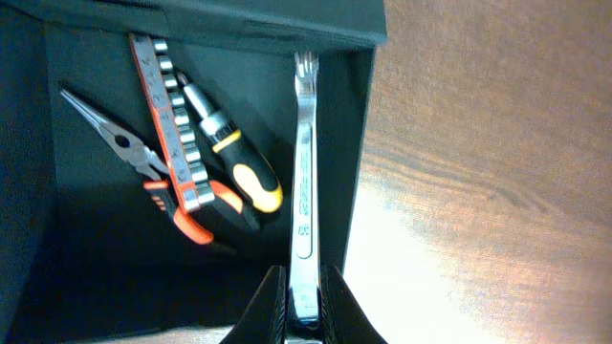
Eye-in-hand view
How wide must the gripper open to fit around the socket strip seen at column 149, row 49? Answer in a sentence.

I'd estimate 0.8 in.

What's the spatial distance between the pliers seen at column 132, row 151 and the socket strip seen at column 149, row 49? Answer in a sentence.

I'd say 2.7 in.

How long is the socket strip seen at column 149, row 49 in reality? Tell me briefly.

around 4.7 in

